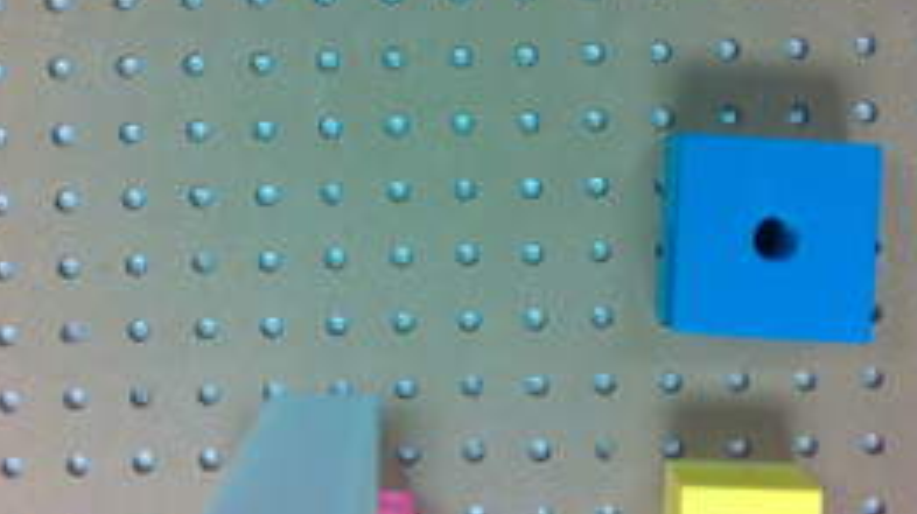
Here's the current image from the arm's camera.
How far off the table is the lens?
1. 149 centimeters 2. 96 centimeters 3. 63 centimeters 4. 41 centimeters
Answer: 4
